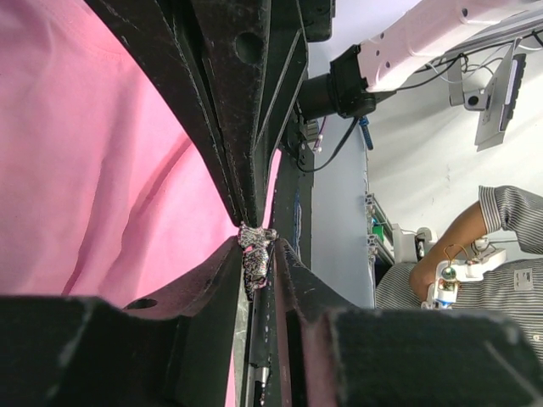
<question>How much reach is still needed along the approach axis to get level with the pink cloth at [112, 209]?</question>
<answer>2.1 in.</answer>
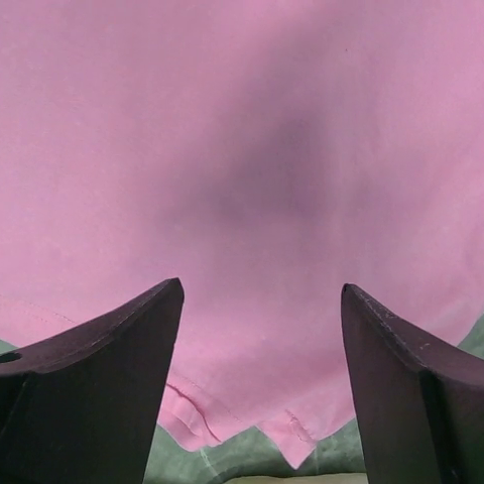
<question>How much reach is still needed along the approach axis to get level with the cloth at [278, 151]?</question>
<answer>2.9 in.</answer>
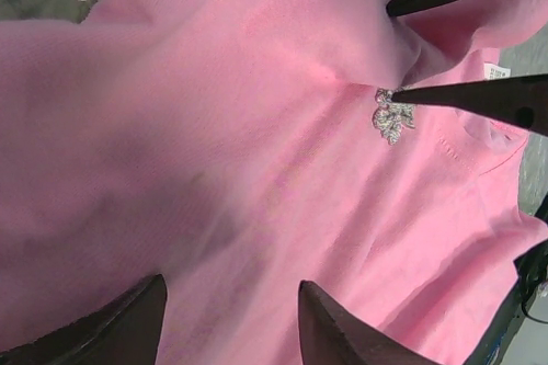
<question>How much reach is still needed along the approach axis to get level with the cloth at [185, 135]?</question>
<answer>1.4 in.</answer>
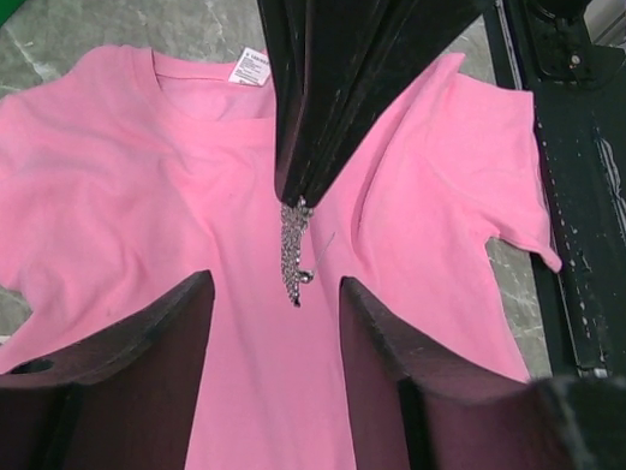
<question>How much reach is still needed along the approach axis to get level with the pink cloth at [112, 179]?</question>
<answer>7.3 in.</answer>
